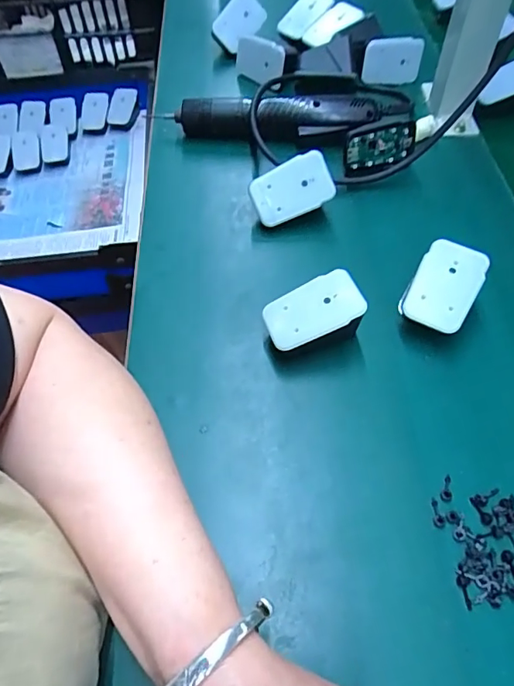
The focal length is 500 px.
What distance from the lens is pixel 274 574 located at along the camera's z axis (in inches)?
11.37

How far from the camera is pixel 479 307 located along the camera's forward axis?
1.314 feet

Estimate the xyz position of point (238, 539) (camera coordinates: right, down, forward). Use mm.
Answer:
(-11, 119, 301)

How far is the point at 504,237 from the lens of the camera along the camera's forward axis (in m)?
0.440

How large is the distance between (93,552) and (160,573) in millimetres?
35

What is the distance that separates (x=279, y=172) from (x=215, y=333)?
0.500ft

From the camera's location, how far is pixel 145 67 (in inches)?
32.41

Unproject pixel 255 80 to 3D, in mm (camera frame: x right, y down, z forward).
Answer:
(-2, -302, 571)

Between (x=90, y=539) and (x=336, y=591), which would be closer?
(x=90, y=539)

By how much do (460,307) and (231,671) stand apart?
0.895 ft

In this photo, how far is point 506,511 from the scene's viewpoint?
0.303 m

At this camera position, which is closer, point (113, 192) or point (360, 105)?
point (360, 105)

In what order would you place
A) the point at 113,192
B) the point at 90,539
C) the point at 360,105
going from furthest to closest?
the point at 113,192
the point at 360,105
the point at 90,539

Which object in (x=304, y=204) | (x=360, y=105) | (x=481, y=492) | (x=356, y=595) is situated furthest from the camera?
(x=360, y=105)

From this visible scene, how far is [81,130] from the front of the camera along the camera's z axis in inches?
34.34

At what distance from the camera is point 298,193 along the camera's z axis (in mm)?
422

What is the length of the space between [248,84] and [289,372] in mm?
394

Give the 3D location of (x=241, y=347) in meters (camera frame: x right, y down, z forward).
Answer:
(-0.012, 0.003, 0.373)

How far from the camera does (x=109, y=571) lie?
210 mm

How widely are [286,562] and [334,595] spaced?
32 millimetres

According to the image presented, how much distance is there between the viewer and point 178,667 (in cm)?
18.3

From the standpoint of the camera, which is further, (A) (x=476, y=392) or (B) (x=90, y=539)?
(A) (x=476, y=392)

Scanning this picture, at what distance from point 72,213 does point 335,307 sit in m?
0.563
